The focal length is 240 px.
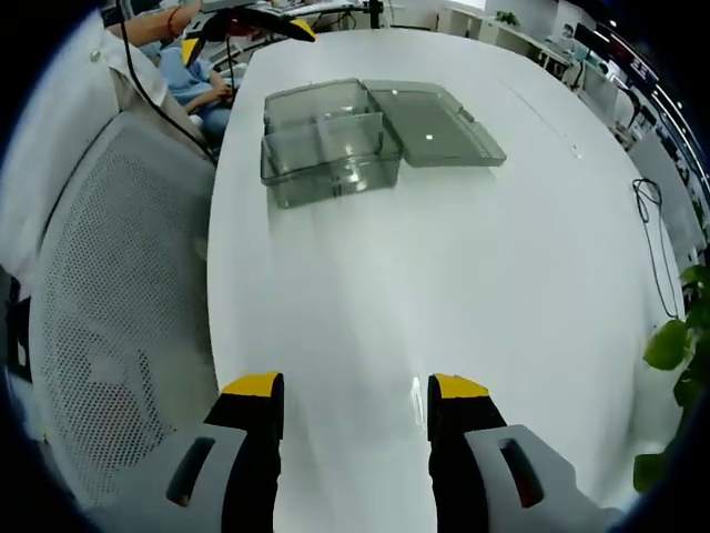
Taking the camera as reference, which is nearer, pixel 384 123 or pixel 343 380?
pixel 343 380

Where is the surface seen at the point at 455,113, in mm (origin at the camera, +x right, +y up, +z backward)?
(121, 192, -219)

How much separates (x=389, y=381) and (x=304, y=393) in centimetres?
6.3

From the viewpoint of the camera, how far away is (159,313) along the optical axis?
0.145m

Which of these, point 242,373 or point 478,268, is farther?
point 478,268

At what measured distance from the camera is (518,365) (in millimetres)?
149

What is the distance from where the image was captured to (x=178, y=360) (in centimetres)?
14.2

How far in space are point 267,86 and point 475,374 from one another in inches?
20.52

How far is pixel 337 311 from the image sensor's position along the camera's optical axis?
0.566ft

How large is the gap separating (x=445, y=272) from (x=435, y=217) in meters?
0.053

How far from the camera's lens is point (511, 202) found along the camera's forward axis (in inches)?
7.92

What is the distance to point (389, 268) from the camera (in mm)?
182

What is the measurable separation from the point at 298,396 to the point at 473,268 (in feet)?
0.561

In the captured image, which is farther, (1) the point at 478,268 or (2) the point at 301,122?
(2) the point at 301,122

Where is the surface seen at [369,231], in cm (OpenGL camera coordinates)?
(1.2, 3.4, -19.4)

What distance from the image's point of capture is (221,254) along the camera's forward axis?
0.193 meters

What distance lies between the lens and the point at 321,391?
0.153m
